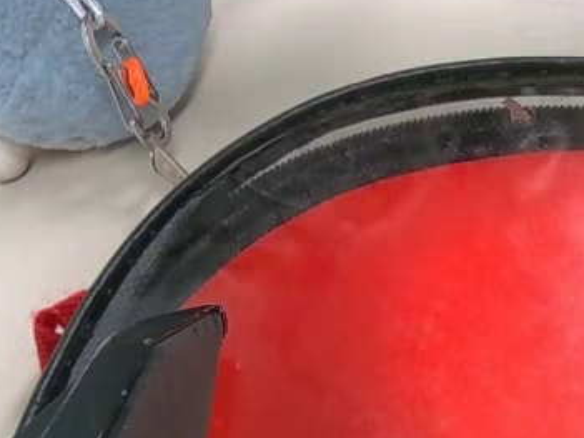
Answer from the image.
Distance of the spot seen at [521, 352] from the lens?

10.2 cm

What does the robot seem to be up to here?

The gripper seems to be working at or near a black-rimmed item with a red surface, but the exact task isn't clear.

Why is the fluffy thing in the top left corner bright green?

It isn't green; the fluffy thing in the top left corner is blue.

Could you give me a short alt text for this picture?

A dark gripper tip over a red surface with a curved black border, beside a metal clip and a fluffy plush-like object.

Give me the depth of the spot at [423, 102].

14.5 cm

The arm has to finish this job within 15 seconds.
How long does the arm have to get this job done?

It has 15 seconds to finish.

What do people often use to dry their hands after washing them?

A towel

